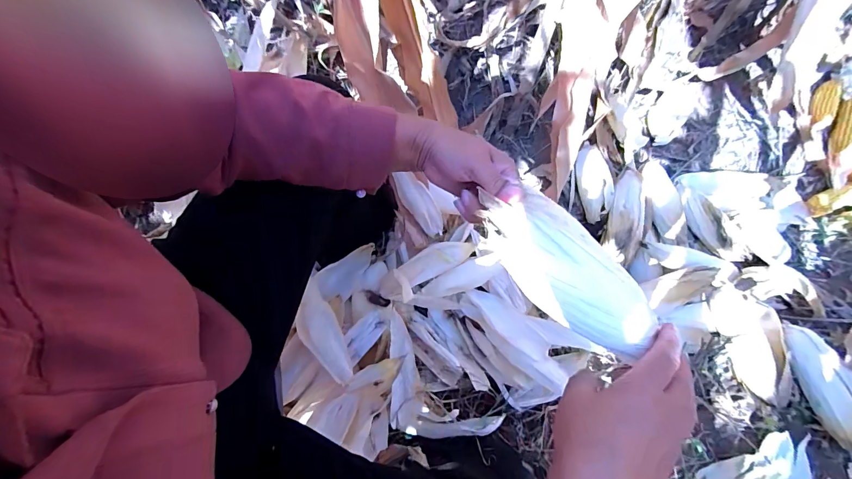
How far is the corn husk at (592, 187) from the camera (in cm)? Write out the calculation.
Endpoints: (584, 145), (605, 213)
Physical size ≈ 16.4 cm
Apparent size = √((605 - 584)² + (213 - 145)²) = 71 px
Focal length ≈ 370 px
Distance = focal length × physical size / apparent size = 370 × 16.4 / 71 = 85.5 cm
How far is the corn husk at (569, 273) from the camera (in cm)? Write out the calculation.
Endpoints: (480, 190), (641, 354)
Physical size ≈ 19.3 cm
Apparent size = √((641 - 480)² + (354 - 190)²) = 230 px
Distance = focal length × physical size / apparent size = 370 × 19.3 / 230 = 31.0 cm
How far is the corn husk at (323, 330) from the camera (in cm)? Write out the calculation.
Endpoints: (302, 298), (351, 378)
Physical size ≈ 16.9 cm
Apparent size = √((351 - 302)² + (378 - 298)²) = 94 px
Distance = focal length × physical size / apparent size = 370 × 16.9 / 94 = 66.5 cm
